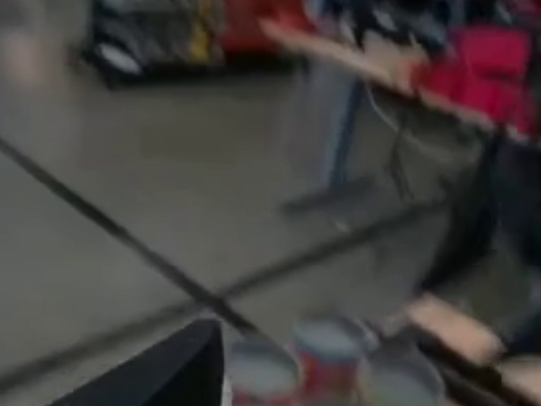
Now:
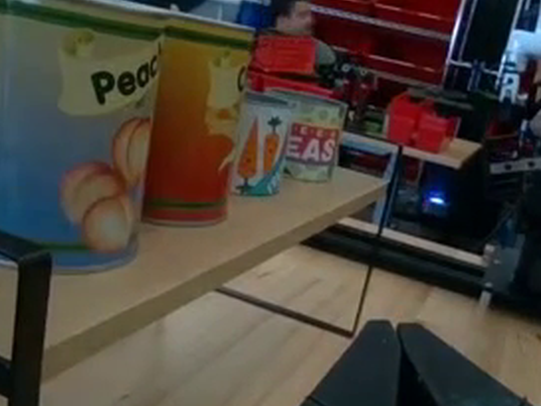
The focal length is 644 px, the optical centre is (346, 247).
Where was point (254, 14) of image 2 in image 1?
out of view
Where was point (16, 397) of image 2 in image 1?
moved
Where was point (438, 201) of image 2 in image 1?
out of view
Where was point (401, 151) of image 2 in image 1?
out of view
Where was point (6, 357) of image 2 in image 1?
out of view
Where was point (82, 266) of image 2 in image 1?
out of view
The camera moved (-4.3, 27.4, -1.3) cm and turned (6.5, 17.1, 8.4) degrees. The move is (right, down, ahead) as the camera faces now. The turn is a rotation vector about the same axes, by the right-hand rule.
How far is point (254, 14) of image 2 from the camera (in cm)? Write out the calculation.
Match in image 1: out of view, so can't triangulate
Depth ~ 472.3 cm
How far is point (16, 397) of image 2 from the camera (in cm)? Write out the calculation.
Match in image 1: it moved, so can't triangulate
Depth ~ 17.8 cm
